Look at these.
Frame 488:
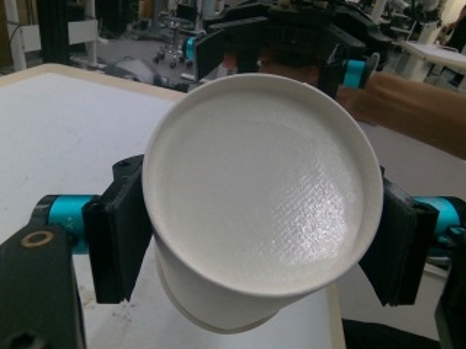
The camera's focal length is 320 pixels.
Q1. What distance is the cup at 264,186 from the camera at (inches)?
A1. around 3.5 in

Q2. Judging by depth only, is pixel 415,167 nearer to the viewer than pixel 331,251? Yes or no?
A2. no

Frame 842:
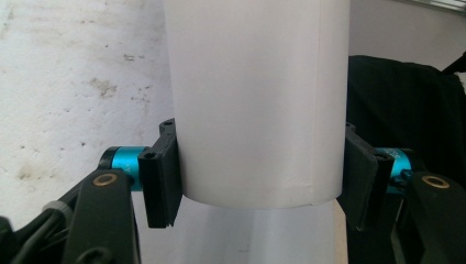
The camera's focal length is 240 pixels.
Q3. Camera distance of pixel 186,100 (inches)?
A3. around 3.1 in

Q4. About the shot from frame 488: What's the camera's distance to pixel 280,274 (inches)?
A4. around 3.1 in

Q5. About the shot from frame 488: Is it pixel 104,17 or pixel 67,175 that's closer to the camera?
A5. pixel 67,175

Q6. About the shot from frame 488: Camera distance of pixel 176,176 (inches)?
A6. around 3.4 in

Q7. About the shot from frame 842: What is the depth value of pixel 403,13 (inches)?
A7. around 40.8 in

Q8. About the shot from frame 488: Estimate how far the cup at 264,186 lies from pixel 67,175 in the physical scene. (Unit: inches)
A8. around 11.9 in

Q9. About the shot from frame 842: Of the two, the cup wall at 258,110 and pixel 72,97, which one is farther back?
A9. pixel 72,97

